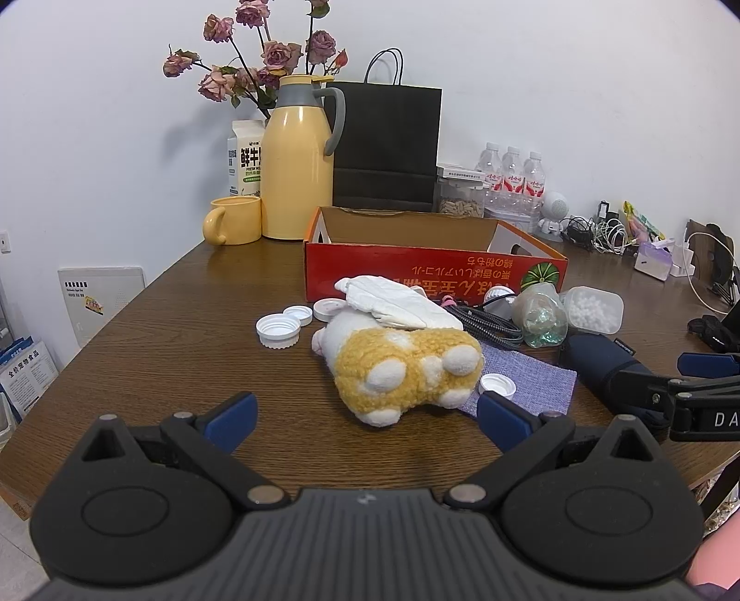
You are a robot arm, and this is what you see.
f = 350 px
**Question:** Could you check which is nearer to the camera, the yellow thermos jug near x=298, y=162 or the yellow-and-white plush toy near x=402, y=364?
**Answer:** yellow-and-white plush toy

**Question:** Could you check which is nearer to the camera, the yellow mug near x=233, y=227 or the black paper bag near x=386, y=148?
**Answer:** yellow mug

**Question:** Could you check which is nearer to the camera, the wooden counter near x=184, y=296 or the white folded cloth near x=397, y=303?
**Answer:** white folded cloth

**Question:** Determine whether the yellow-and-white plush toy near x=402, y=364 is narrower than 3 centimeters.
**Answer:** no

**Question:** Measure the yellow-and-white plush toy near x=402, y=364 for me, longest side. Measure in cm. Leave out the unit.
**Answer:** 10.7

